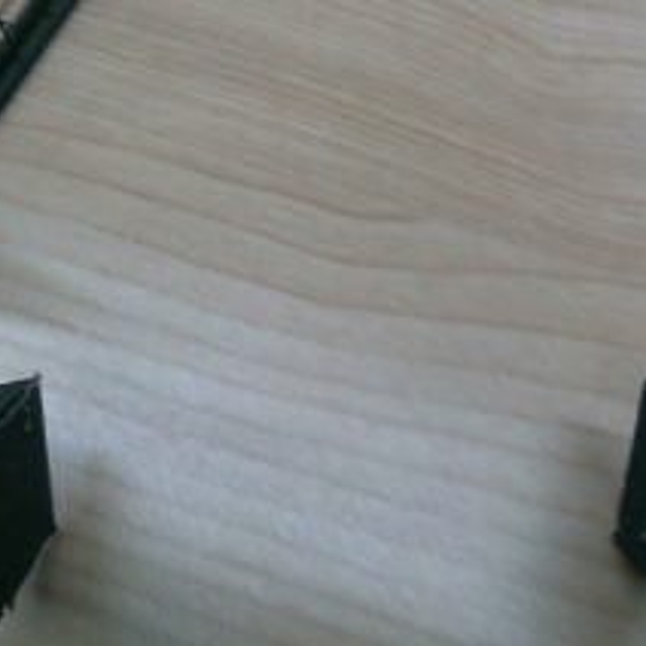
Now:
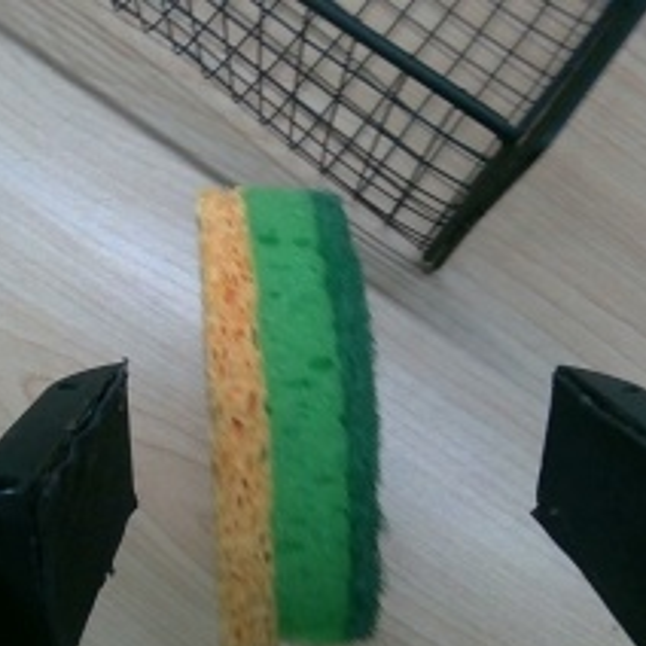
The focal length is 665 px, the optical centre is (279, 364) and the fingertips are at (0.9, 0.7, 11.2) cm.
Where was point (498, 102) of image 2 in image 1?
out of view
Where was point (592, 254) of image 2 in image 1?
[201, 110]
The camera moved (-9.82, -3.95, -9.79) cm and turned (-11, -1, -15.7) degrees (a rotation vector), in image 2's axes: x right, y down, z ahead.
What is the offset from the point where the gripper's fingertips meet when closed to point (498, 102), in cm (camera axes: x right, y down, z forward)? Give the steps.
Same point in image 1: out of view, so can't triangulate
Depth ≈ 22.4 cm
Right of the camera = (x - centre x) * depth / focal length = (498 - 279) * 22.4 / 665 = 7.4 cm
Down from the camera = (y - centre y) * depth / focal length = (102 - 364) * 22.4 / 665 = -8.8 cm
From the fingertips = (right, down, depth) - fingertips = (7.4, -8.8, 22.4) - (0.9, 0.7, 11.2) = (6.5, -9.5, 11.2) cm
Between the fingers? no
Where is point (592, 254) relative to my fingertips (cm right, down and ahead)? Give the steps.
Same point in image 1: (201, 110)
Lens distortion: small
Corrected for the turn = (201, 110) rotated by (11, 1, 15.7) degrees = (303, -60)
Shift in y = -60 - 254 = -314 px
Pixels from centre = -60 - 364 = -424 px
Depth = (focal length * move down - pixels from centre * move ahead) / shift = (665 * (-3.95) - (-424) * (-9.79)) / (-314) = (-2626.75 - 4150.96) / (-314) = -6777.71 / (-314) = 21.6 cm
Right of the camera = (x - centre x) * depth / focal length = (592 - 279) * 21.6 / 665 = 10.2 cm
Down from the camera = (y - centre y) * depth / focal length = (254 - 364) * 21.6 / 665 = -3.6 cm
From the fingertips = (right, down, depth) - fingertips = (10.2, -3.6, 21.6) - (0.9, 0.7, 11.2) = (9.3, -4.3, 10.4) cm
Between the fingers? no
